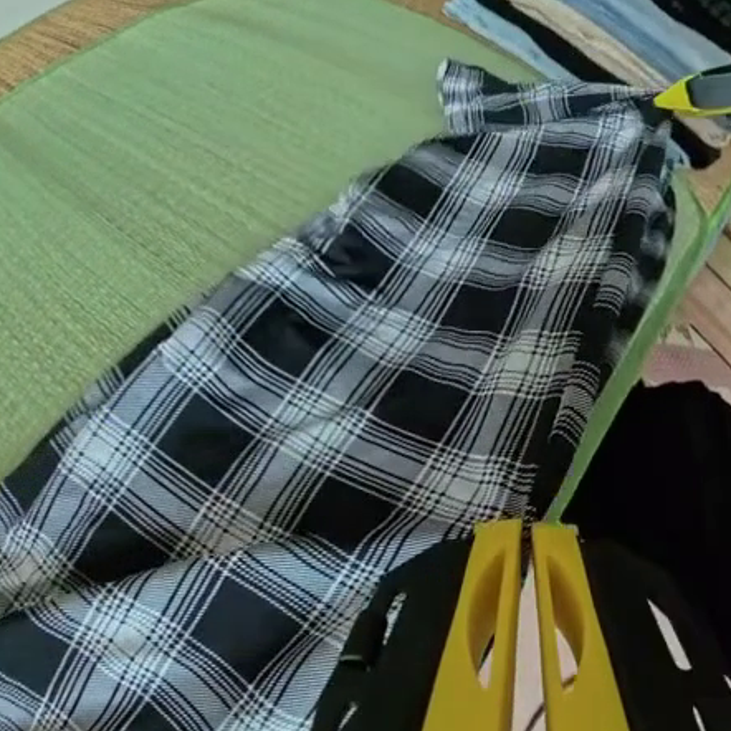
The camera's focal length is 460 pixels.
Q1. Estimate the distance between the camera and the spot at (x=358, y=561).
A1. Roughly 9.0 in

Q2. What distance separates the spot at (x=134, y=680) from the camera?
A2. Roughly 7.8 in

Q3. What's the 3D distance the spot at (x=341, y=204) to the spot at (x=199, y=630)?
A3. Roughly 12.1 in

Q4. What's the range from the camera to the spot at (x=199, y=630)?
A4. Roughly 8.3 in

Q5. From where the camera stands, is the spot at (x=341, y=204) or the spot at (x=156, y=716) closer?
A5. The spot at (x=156, y=716)

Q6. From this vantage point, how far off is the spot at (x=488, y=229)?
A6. Roughly 15.0 in

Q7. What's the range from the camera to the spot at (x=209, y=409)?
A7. Roughly 11.0 in

